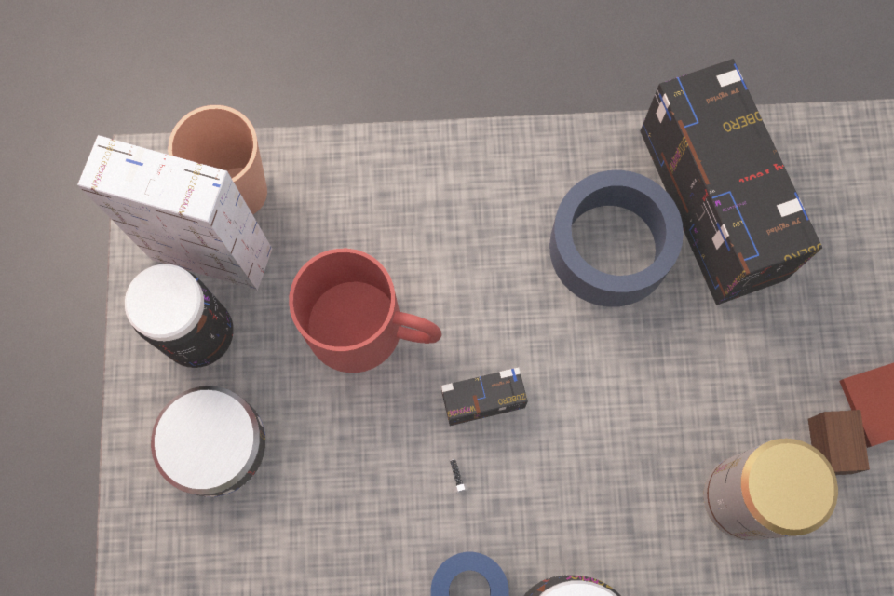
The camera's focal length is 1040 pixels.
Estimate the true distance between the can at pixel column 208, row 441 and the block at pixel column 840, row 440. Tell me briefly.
Roughly 48.7 cm.
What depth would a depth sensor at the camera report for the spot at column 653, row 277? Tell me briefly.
Its depth is about 82.3 cm.
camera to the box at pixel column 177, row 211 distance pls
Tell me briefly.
About 70.4 cm from the camera.
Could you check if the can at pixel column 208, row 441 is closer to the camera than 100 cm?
yes
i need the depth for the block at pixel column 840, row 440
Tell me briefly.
Around 79.8 cm.
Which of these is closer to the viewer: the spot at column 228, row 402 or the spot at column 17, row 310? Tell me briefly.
Closer: the spot at column 228, row 402
